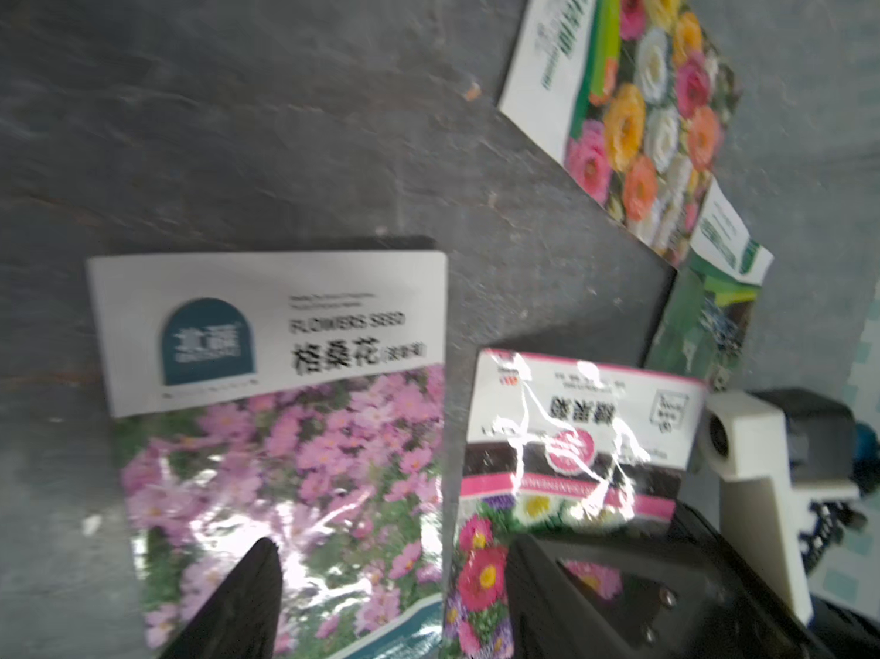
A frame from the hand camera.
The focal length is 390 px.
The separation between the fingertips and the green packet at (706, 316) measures 12.0 in.
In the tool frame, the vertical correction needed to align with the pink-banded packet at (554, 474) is 2.1 in down.
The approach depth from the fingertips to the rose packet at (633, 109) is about 6.8 in.
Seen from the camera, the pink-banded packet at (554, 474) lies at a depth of 7.6 in.
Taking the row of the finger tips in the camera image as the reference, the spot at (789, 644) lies below it.
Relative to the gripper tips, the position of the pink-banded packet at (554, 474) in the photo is higher.
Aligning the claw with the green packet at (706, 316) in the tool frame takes 9.0 in right and 1.0 in down.
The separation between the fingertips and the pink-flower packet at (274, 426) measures 2.4 in.
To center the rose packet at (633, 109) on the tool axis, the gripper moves 5.0 in right and 3.8 in up.
